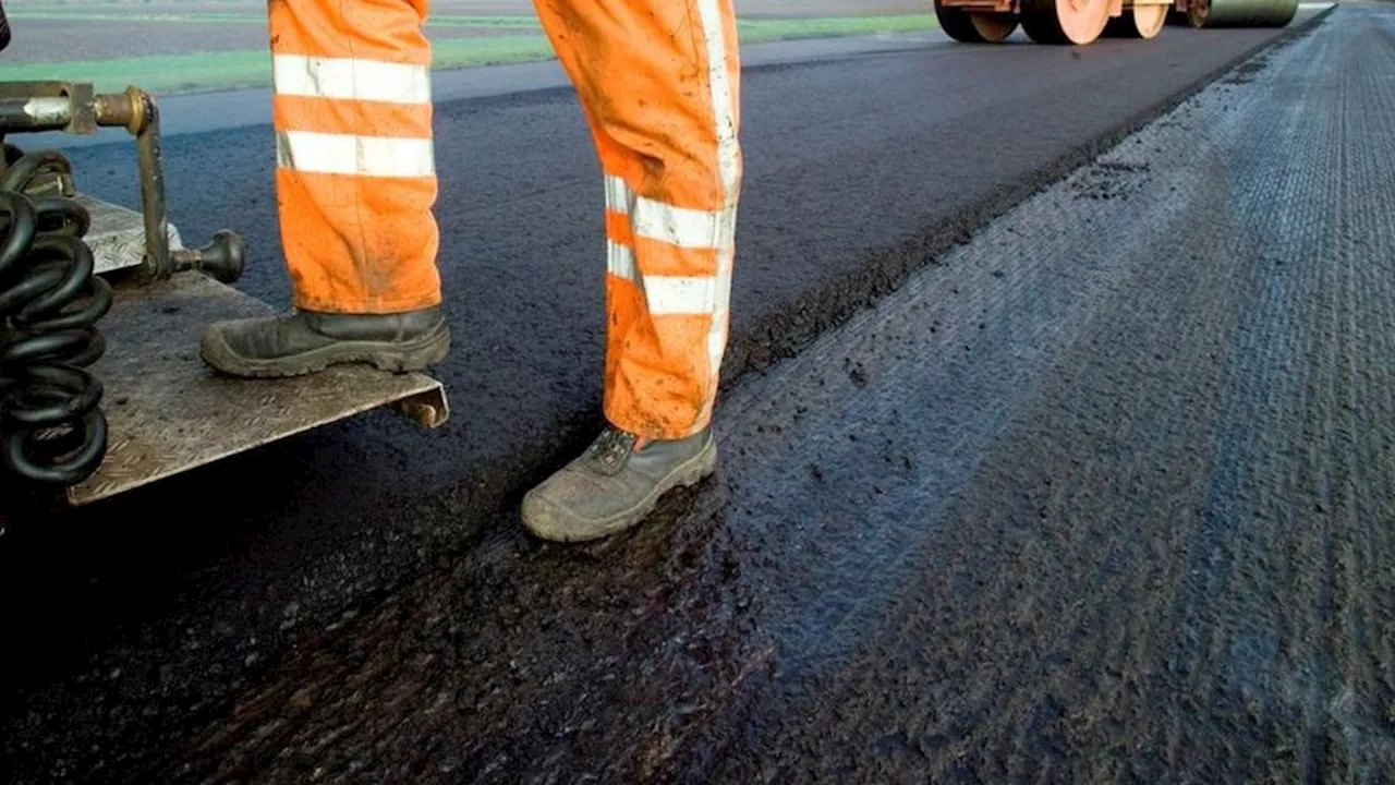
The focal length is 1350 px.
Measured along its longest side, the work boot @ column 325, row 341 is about 1.0 feet.
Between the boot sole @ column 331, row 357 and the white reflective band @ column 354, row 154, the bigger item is the boot sole.
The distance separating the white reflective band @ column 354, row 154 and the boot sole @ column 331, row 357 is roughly 0.8 feet.
